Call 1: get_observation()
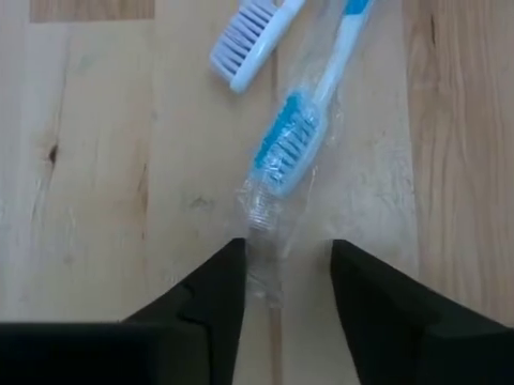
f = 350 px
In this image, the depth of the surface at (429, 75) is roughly 4.5 inches.
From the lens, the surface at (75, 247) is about 4.5 inches away.
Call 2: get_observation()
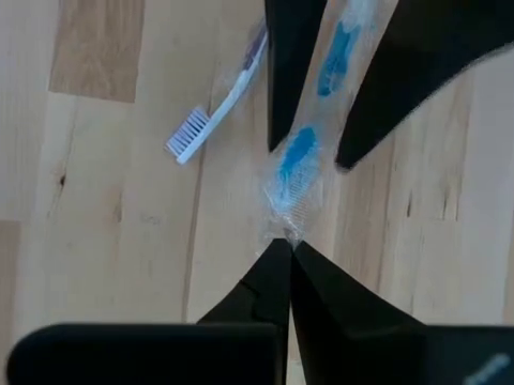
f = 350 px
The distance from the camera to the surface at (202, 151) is 8.1 inches.
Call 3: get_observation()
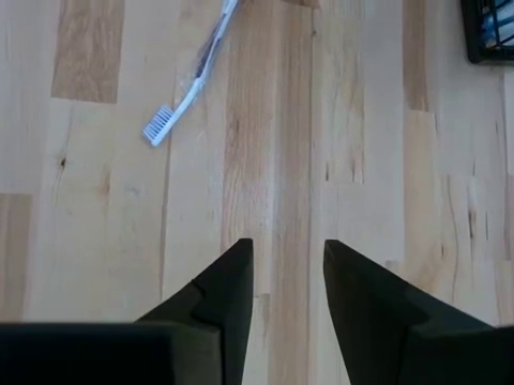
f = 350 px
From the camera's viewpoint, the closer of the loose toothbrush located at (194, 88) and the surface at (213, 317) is the surface at (213, 317).
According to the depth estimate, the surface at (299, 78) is 12.4 inches from the camera.
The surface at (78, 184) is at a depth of 10.1 inches.
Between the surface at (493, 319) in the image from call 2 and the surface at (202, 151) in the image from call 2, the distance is 9.1 inches.
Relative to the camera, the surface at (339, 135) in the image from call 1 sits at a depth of 4.5 inches.
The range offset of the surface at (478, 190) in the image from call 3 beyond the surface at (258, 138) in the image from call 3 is 2.3 inches.
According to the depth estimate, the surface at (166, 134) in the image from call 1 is 4.6 inches from the camera.
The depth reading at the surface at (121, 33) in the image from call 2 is 7.8 inches.
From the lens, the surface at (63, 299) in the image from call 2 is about 7.7 inches away.
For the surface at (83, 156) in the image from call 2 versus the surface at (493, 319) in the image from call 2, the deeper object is the surface at (493, 319) in the image from call 2.
